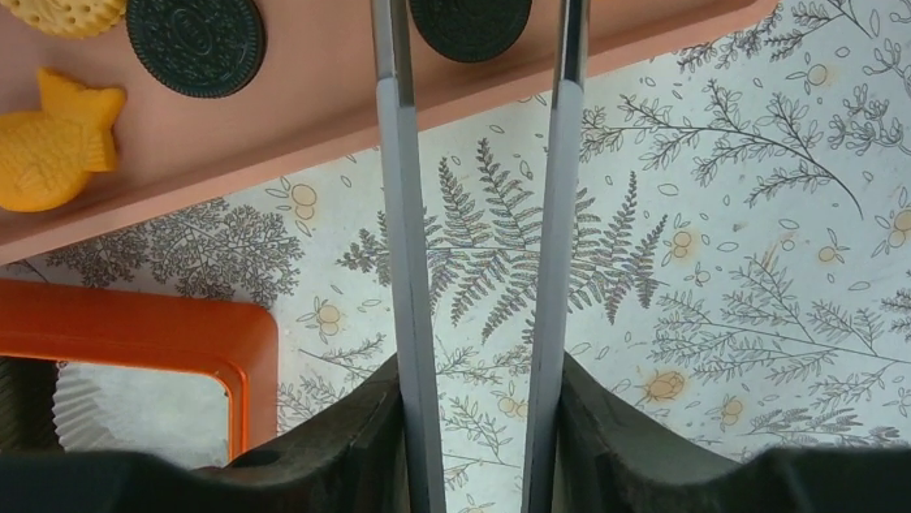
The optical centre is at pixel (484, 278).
> Position of the orange fish-shaped cookie w.r.t. the fingertips, camera axes x right, y down, z forward, in millimetres.
(-165, -62, 56)
